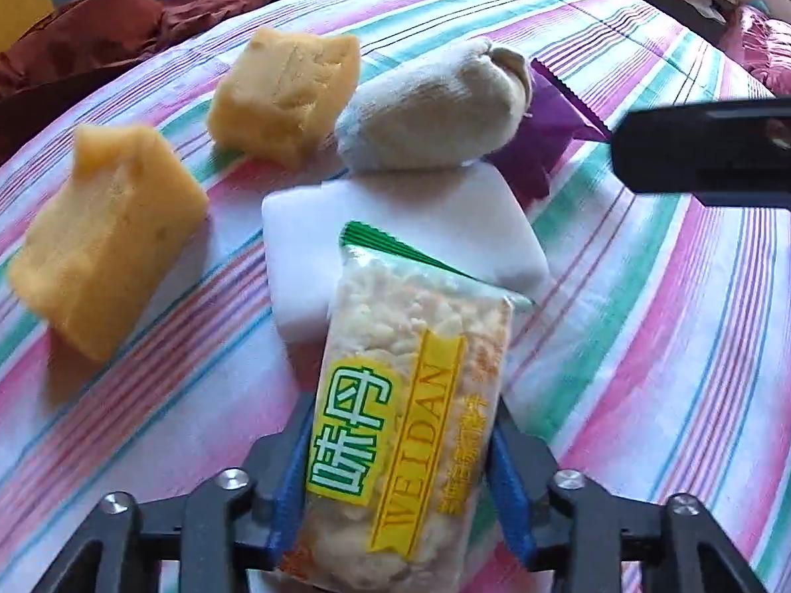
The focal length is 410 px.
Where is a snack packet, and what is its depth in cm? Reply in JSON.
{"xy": [417, 339], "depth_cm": 10.3}
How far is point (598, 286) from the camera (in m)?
0.15
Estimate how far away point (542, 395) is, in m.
0.13
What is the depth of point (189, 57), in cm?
22.2
